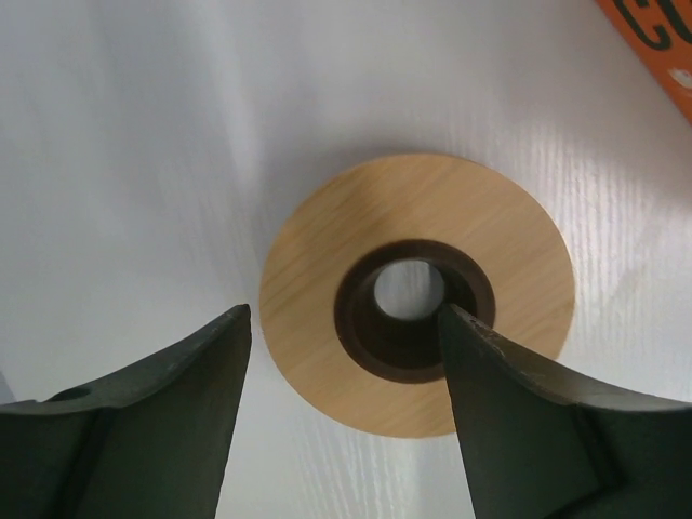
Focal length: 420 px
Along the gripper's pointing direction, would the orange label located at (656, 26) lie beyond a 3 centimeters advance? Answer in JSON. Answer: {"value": true}
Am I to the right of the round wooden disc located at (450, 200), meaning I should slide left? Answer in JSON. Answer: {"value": false}
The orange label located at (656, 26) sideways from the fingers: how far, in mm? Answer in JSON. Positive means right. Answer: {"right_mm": 96}
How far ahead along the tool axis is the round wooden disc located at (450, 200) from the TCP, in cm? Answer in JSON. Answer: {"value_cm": 3.1}
